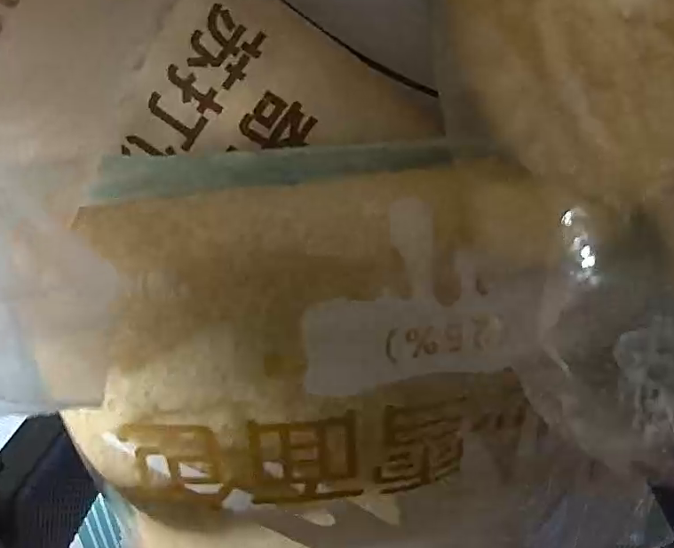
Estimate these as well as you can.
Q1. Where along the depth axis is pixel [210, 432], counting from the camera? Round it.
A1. The depth is 7 cm.

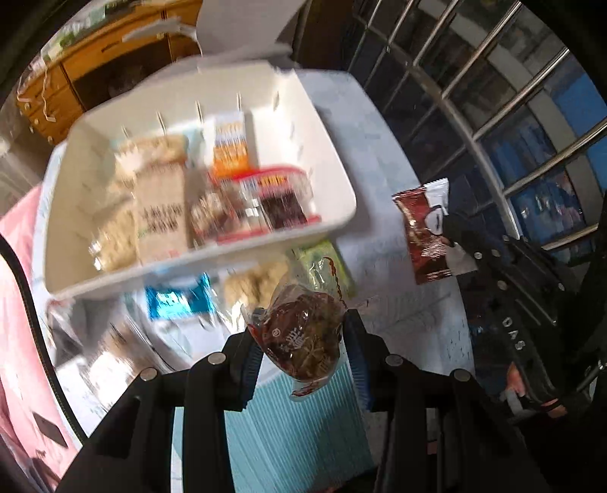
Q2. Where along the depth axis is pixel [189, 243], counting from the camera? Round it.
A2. The depth is 21 cm.

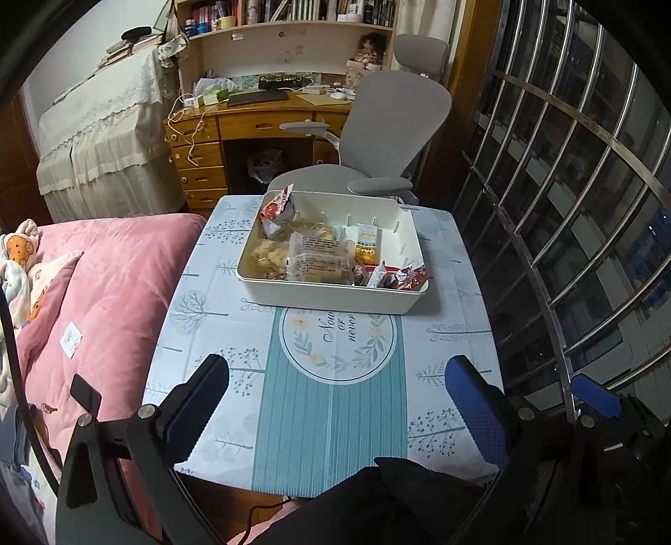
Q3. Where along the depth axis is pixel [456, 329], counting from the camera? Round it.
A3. The depth is 46 cm.

